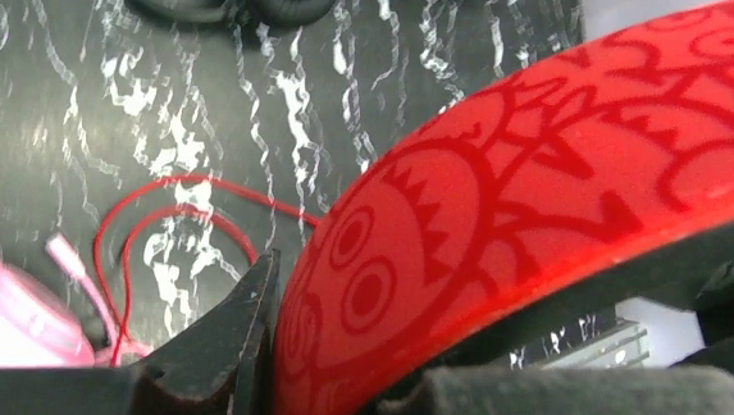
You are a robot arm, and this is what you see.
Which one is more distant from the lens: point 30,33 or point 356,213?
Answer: point 30,33
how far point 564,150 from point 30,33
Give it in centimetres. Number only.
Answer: 39.2
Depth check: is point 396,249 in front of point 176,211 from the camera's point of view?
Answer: yes
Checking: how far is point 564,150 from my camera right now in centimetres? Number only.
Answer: 6.3
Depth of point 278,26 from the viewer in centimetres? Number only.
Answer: 39.7
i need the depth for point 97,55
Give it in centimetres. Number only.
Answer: 37.1
